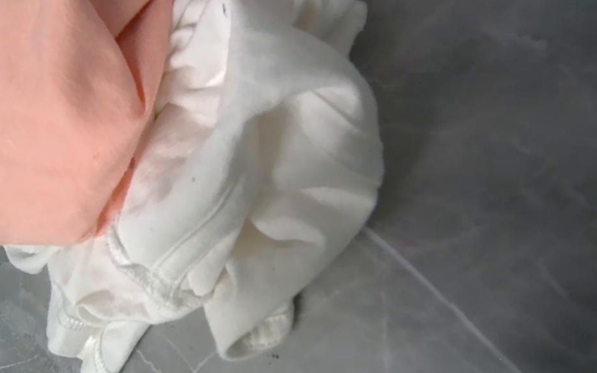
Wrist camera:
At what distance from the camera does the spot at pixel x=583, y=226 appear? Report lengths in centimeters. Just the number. 12.4
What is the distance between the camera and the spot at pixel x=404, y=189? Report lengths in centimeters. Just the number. 14.8
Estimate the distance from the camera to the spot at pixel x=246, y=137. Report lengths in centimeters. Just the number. 11.7
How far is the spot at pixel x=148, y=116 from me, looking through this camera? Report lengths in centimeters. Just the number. 13.2
